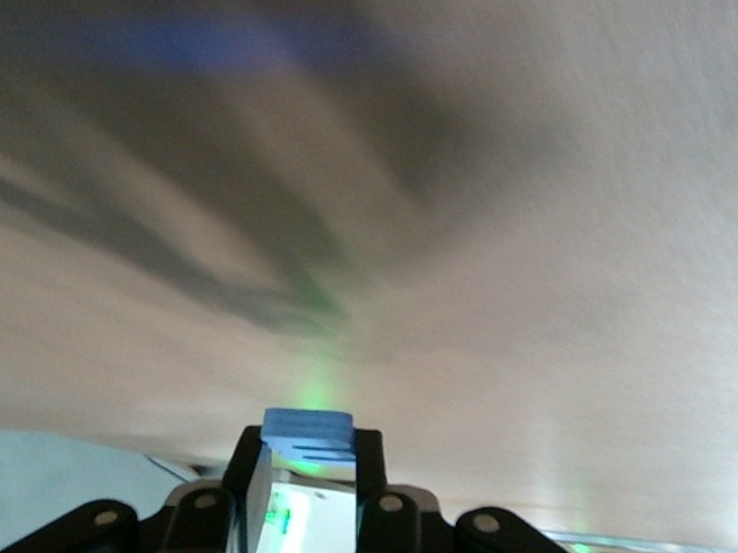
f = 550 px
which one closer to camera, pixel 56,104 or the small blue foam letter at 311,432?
Pixel 56,104.

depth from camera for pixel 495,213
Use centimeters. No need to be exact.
10cm.

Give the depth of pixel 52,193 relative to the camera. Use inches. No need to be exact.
4in.

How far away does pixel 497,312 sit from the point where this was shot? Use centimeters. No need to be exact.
15cm.

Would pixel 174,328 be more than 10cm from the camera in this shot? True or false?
True.

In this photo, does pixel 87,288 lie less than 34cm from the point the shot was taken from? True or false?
True.

